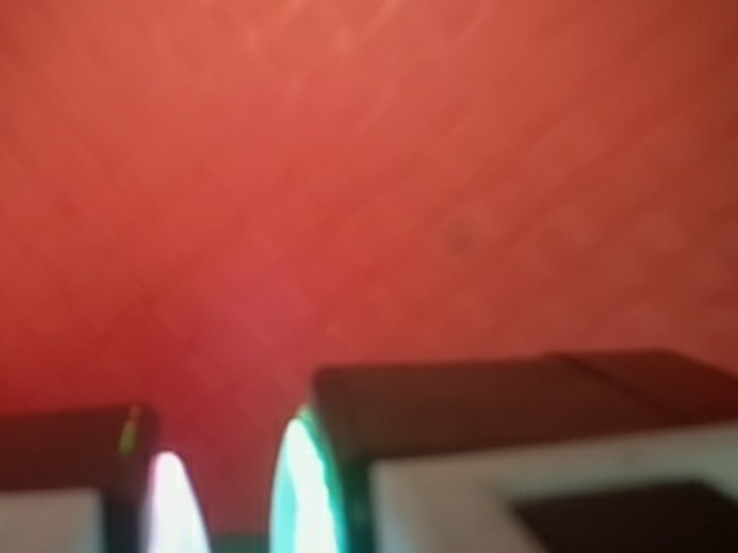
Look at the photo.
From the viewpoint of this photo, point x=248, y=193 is 8.3cm away.
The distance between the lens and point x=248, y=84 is 8.1cm.
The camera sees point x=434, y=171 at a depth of 8.6cm.
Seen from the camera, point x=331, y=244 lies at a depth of 8.6cm.
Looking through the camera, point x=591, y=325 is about 9.1cm away.
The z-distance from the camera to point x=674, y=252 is 9.1cm.
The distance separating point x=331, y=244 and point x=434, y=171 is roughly 1.6cm.
